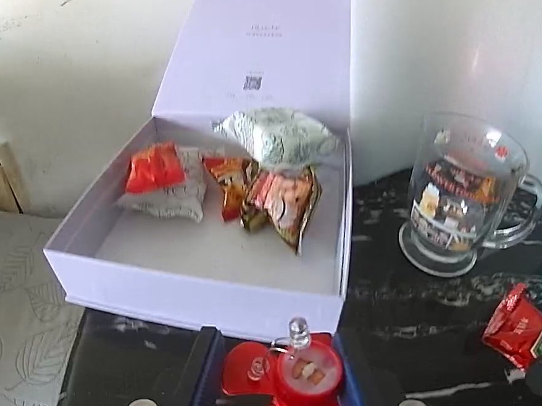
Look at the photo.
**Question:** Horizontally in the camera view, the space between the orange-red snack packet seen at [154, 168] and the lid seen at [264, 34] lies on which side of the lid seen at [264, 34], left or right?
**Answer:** left

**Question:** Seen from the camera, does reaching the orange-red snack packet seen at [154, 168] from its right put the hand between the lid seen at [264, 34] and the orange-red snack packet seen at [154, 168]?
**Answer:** yes

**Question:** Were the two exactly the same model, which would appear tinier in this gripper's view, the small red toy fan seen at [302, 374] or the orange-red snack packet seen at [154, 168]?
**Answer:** the orange-red snack packet

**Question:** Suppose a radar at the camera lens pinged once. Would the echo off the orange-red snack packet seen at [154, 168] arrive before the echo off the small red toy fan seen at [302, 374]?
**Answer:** no

